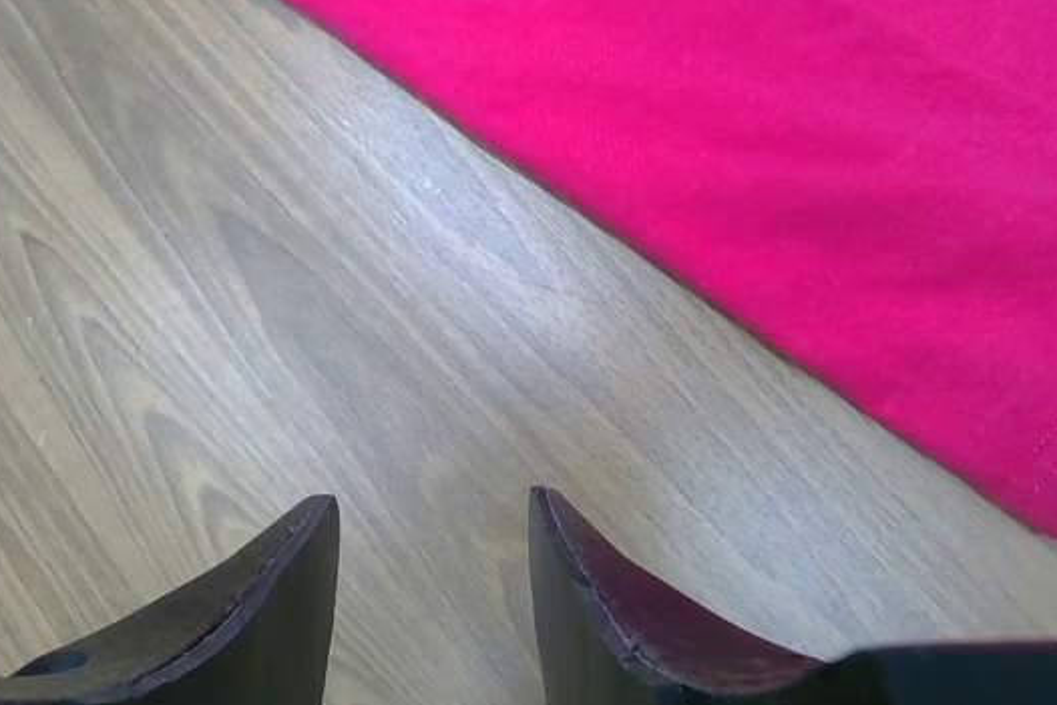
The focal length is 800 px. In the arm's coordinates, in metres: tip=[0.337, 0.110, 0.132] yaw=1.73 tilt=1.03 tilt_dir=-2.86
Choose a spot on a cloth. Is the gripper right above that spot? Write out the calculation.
Cloth: at (830, 115)
Spot straight below the gripper: (512, 512)
Error right in the picture ≈ 0.099 m
Error up in the picture ≈ 0.115 m
Picture right, in the arm's axes = (cos(yaw), sin(yaw)) = (cos(1.73), sin(1.73)) = (-0.159, 0.987)
Picture up, in the arm's axes = (-sin(yaw), cos(yaw)) = (-0.987, -0.159)
Move = error right × picture right + error up × picture up = 0.099 × (-0.159, 0.987) + 0.115 × (-0.987, -0.159) = (-0.129, 0.079) m
New position = tip + move = (0.337, 0.110) + (-0.129, 0.079) = (0.208, 0.189) m
Distance to move = √((-0.129)² + 0.079²) = 0.151 m
Lined up (within 0.02 m)? 0.151 ≥ 0.02, so no
